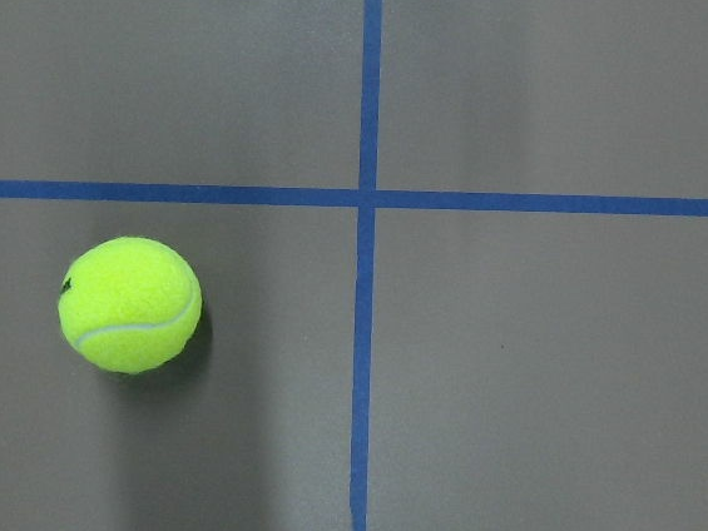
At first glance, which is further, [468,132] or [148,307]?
[468,132]

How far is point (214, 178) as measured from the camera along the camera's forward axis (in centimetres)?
33.1

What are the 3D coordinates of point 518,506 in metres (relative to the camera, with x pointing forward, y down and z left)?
(0.343, 0.144, -0.098)

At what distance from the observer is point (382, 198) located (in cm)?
33.3

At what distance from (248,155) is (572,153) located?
0.610 ft

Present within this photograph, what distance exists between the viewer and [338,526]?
34.2 cm

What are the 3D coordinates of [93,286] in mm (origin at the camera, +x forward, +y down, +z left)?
(271, 10, 122)

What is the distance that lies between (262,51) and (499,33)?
13.5 cm

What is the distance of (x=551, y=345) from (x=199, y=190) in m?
0.223

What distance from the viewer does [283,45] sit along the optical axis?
0.328 metres

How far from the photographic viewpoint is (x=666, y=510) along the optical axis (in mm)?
344

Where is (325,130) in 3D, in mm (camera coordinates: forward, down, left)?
(331, -77, 16)

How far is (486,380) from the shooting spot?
33.9cm

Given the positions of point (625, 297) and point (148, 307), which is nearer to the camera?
point (148, 307)

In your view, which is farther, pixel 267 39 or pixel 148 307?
pixel 267 39

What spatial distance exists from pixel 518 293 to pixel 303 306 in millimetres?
125

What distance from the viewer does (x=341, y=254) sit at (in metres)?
0.334

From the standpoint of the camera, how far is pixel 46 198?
0.330 m

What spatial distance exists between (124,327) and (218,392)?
85 millimetres

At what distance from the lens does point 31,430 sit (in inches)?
13.24

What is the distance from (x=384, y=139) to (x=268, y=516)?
0.757ft
